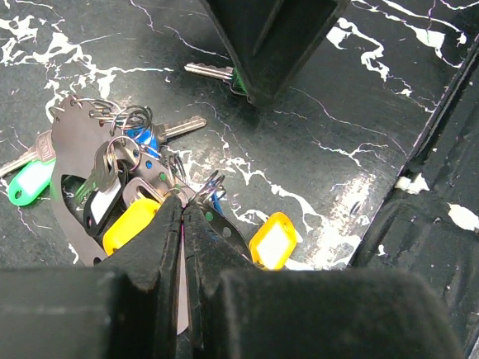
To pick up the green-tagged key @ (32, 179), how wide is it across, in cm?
1.9 cm
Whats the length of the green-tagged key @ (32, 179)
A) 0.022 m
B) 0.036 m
B
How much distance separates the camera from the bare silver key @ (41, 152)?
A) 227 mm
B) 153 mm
A
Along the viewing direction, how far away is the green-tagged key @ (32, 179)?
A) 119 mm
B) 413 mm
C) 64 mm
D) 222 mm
D
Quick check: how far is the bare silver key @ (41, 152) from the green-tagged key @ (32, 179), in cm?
1.8 cm
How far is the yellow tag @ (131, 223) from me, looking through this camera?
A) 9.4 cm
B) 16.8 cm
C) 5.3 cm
B
